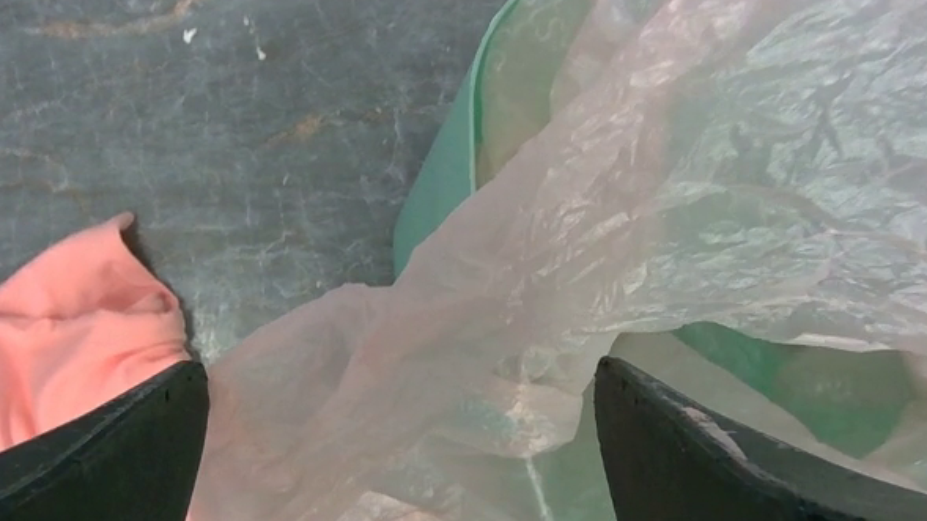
Prompt: Can you tell me the distance from the gripper's fingers to the trash bag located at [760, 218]? Round it.
Response: 3 inches

